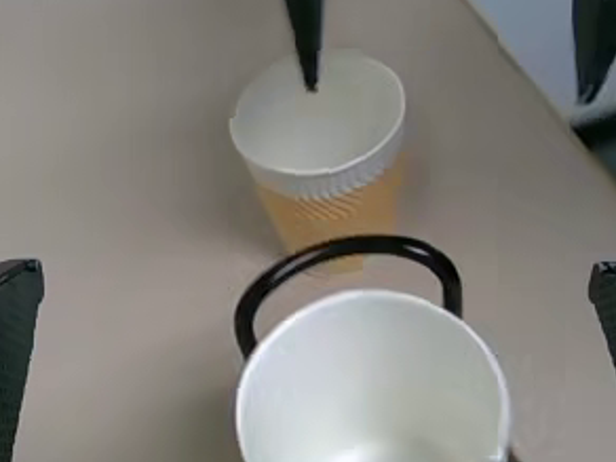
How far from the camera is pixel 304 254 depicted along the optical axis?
25.1 cm

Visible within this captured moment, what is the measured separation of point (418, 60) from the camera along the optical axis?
47.0 cm

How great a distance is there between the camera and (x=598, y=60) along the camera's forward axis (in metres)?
0.227

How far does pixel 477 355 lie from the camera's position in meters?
0.239

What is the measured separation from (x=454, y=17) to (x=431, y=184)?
126mm

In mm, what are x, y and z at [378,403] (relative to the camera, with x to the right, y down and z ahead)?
(23, 57, 280)

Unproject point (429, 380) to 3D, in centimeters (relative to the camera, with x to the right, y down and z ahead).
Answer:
(3.7, 4.7, 26.7)

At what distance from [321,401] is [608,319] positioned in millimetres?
177

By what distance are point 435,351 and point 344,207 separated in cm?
10.5

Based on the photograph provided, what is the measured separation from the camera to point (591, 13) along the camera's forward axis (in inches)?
8.91

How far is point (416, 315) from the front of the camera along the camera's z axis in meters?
0.248

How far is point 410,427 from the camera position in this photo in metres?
0.284

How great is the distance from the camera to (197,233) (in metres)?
0.412

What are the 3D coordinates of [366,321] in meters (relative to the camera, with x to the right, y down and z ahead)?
(0.017, 0.028, 0.257)

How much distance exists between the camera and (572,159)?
41.7cm
